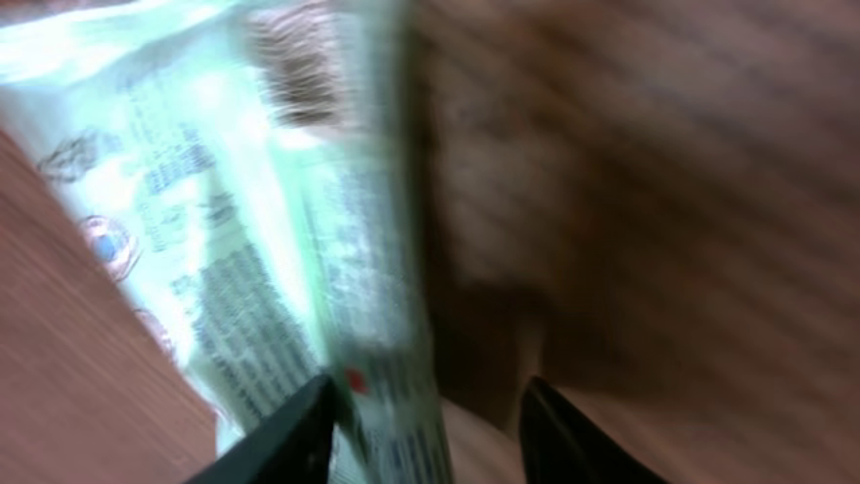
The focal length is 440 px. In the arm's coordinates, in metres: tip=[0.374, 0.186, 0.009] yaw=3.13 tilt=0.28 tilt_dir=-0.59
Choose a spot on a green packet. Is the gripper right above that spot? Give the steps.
Green packet: at (217, 156)
Going straight down, the gripper lands at: (431, 384)
Error right in the picture ≈ -0.056 m
Error up in the picture ≈ 0.050 m
Picture right, in the arm's axes = (cos(yaw), sin(yaw)) = (cos(3.13), sin(3.13)) = (-1.000, 0.012)
Picture up, in the arm's axes = (-sin(yaw), cos(yaw)) = (-0.012, -1.000)
Move = error right * picture right + error up * picture up = -0.056 * (-1.000, 0.012) + 0.050 * (-0.012, -1.000) = (0.055, -0.051) m
New position = tip + move = (0.374, 0.186) + (0.055, -0.051) = (0.429, 0.135) m
Length of the move = sqrt(0.055^2 + (-0.051)^2) = 0.075 m
Lined up (within 0.02 m)? 0.075 >= 0.02, so no
